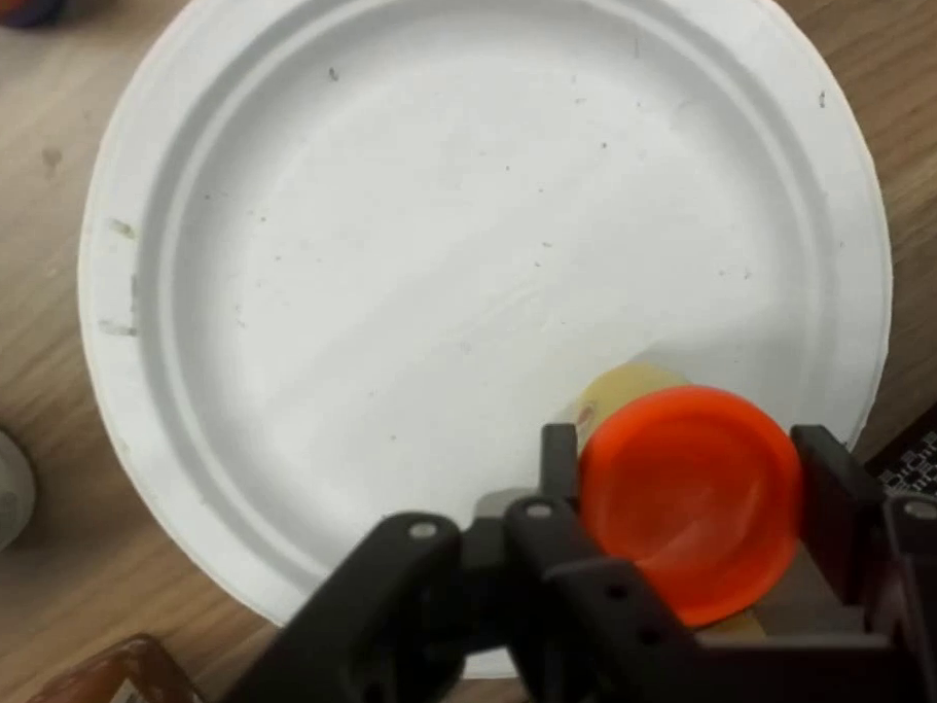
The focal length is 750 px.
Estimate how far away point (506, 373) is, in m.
0.229
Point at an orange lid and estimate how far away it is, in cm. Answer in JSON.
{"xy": [689, 467], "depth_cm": 15.4}
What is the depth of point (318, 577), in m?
0.225
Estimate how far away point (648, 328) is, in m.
0.228
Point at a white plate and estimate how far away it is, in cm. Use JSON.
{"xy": [451, 197], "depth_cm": 21.4}
